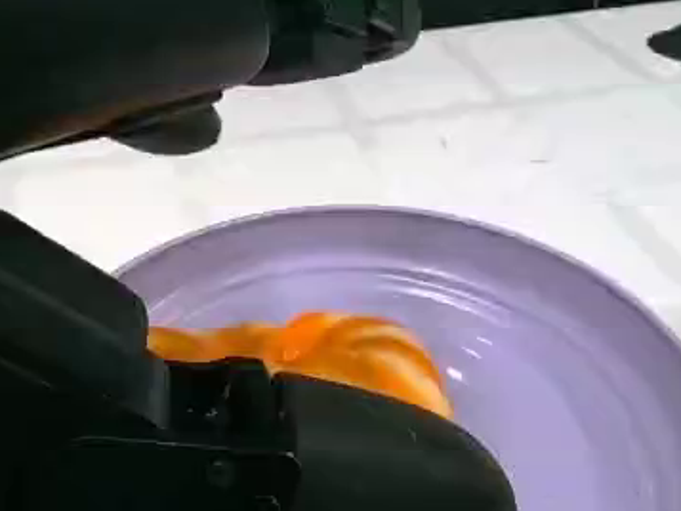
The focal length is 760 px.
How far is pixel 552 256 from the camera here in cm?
26.1

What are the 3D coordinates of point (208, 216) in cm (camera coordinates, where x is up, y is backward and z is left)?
(1.7, -32.9, 5.8)

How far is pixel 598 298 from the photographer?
9.81 inches

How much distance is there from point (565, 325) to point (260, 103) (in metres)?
0.23

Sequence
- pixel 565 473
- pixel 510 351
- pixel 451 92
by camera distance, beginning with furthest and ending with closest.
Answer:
pixel 451 92, pixel 510 351, pixel 565 473

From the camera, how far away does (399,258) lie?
0.897 feet

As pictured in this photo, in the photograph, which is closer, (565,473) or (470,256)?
(565,473)

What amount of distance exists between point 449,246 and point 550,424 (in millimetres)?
73

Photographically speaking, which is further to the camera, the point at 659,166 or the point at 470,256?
the point at 659,166

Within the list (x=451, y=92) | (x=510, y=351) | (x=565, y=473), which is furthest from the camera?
(x=451, y=92)

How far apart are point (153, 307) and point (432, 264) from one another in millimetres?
99

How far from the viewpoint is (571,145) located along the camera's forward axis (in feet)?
1.24

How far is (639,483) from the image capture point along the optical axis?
0.21m

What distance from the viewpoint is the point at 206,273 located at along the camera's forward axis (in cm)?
26.4

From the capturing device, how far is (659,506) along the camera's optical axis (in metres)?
0.20

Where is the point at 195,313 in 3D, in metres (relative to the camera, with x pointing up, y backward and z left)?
(-0.020, -0.255, 0.050)

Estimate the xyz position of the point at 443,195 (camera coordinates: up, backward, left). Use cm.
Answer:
(2.7, -34.2, -4.5)

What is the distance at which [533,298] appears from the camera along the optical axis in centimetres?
26.0

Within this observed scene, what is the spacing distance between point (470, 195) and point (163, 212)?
0.450 ft

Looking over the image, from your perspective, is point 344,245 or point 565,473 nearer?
point 565,473

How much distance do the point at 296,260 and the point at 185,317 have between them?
4.6cm

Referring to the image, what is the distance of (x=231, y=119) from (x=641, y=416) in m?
0.26

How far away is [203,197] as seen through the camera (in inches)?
13.49
